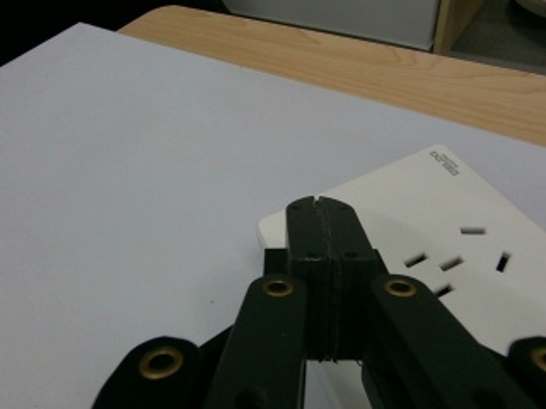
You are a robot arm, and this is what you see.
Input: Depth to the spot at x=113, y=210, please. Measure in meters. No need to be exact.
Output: 0.19
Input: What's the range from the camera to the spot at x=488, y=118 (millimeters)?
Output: 219
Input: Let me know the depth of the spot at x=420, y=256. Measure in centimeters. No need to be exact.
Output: 12
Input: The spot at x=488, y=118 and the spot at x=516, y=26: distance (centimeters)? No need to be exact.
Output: 153
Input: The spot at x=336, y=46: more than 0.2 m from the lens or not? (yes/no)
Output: yes
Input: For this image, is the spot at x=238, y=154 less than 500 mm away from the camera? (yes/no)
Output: yes
